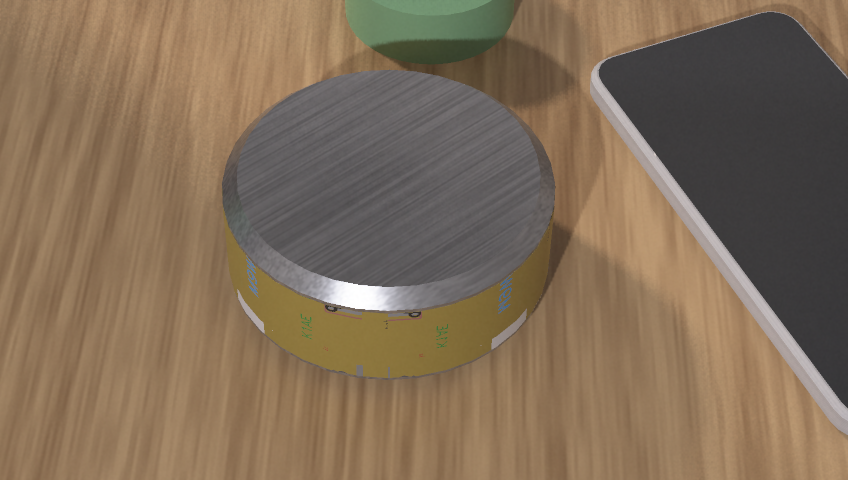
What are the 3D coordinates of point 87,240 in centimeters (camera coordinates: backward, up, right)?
(-47.4, 0.0, -9.1)

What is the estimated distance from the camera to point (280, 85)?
51.6 centimetres

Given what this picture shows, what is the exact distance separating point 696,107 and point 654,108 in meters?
0.012

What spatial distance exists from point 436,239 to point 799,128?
0.416 feet

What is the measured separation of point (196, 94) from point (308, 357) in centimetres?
11.0

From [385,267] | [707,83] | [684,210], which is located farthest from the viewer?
[707,83]

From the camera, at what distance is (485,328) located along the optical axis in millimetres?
435

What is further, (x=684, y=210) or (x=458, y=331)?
(x=684, y=210)

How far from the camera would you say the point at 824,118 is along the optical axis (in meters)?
0.498

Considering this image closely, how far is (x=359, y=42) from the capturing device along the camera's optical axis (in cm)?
53.0

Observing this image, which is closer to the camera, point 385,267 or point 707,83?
point 385,267

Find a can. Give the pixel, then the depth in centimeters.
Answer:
(388, 223), 43.2 centimeters

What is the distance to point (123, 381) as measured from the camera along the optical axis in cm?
44.2

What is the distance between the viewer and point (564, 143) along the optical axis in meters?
0.502

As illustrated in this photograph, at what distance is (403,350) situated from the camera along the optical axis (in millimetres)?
430

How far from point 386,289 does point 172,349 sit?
0.066 meters

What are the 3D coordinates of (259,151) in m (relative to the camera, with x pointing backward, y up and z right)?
(-0.448, 0.023, -0.042)

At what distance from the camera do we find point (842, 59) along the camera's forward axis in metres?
0.528
